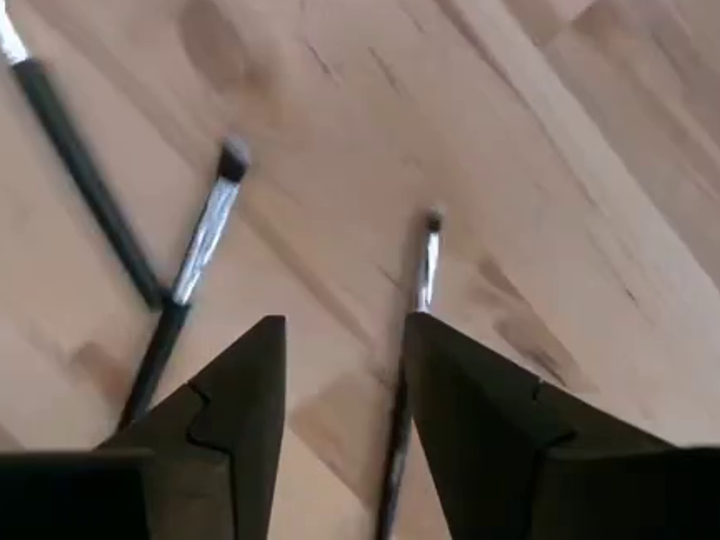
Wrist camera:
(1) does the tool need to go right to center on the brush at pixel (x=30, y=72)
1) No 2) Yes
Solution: 1
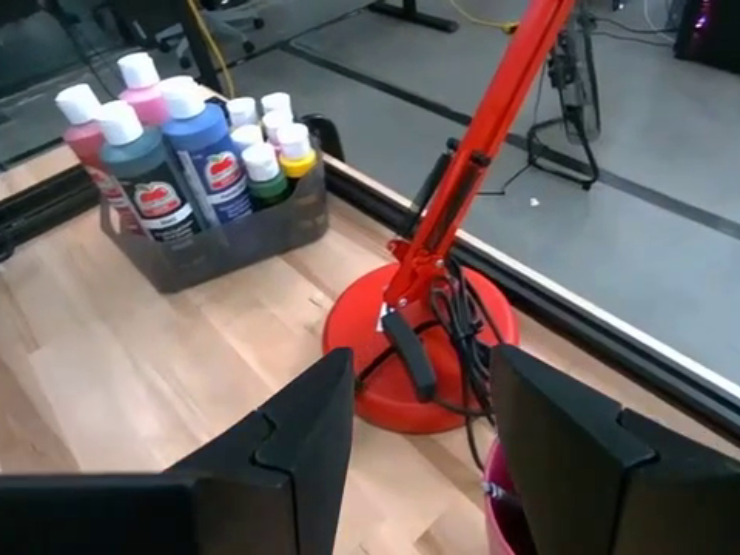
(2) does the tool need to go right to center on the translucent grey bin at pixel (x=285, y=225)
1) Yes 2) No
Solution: 2
